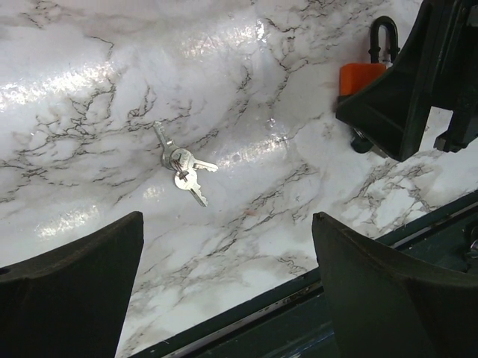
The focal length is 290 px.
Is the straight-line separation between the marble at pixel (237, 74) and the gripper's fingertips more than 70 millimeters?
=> Yes
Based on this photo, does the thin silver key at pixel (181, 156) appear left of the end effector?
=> Yes
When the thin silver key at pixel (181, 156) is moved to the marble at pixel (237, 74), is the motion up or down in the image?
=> up
